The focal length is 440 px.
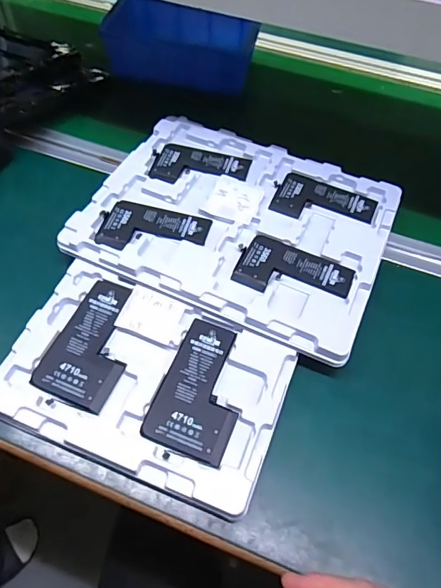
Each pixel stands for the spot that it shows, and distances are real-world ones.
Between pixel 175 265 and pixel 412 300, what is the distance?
22.8 cm

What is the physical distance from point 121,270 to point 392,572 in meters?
0.309

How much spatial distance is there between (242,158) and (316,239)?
0.134 meters

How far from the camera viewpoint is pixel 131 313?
0.383 metres

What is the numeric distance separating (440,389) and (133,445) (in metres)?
0.261

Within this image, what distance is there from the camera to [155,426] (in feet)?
1.096

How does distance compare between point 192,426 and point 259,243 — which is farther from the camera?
point 259,243

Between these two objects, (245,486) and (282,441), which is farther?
(282,441)

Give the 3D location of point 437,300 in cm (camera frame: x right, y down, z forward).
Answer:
(20.8, 0.6, 42.5)

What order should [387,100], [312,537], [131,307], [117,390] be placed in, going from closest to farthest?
1. [312,537]
2. [117,390]
3. [131,307]
4. [387,100]

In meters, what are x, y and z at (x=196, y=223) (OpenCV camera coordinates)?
(-0.023, -0.067, 0.426)

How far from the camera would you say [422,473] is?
1.122 feet

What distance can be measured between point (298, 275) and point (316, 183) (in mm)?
123

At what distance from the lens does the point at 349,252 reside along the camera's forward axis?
0.411 m

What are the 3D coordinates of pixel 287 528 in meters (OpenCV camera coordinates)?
(0.048, 0.166, 0.315)

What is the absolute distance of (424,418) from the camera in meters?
0.366

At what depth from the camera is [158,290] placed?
1.282 feet

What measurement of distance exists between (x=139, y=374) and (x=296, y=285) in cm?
15.4

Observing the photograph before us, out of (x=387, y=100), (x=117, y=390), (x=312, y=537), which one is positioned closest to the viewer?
(x=312, y=537)

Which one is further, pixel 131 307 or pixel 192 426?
pixel 131 307

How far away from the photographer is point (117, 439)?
1.074ft

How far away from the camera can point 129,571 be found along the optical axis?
544 mm

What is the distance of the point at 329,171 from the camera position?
18.60 inches
